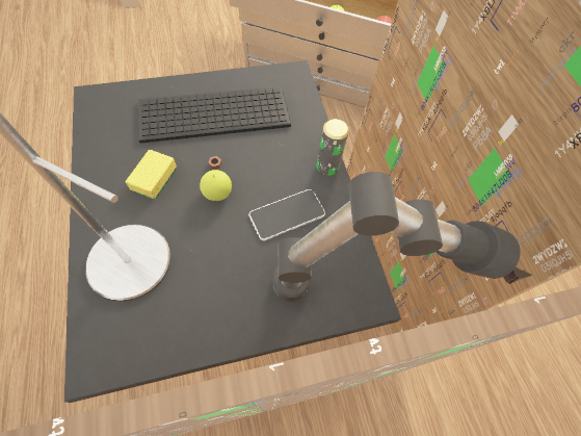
Q: Is the keyboard near 211,113 further back in the scene than the spot at 225,57?
A. No
B. Yes
A: A.
Q: The can near 332,147 to the phone near 286,214, how far?
A. 25.3 cm
B. 11.5 cm
C. 17.1 cm
D. 7.8 cm
A: C.
Q: Has the spot at 205,364 got more than 40 cm of space between it and the camera?
A. Yes
B. No
A: A.
Q: Let me know the depth of the sponge near 151,175.
A. 8.0 cm
B. 17.2 cm
C. 36.8 cm
D. 78.7 cm
A: D.
Q: Along the camera's depth axis, how much farther is the spot at 216,136 than the spot at 403,235?
A. 41.4 cm
B. 23.3 cm
A: A.
Q: Tell me how far it is between the sponge near 151,175 and the keyboard near 211,113.
A. 22.3 cm
B. 44.8 cm
C. 11.1 cm
A: A.
Q: Depth to the can near 332,147, please.
A. 75.9 cm
B. 121.8 cm
C. 195.4 cm
A: A.
Q: closer one? the spot at 217,350 / the spot at 214,123
A. the spot at 217,350
B. the spot at 214,123
A: A.
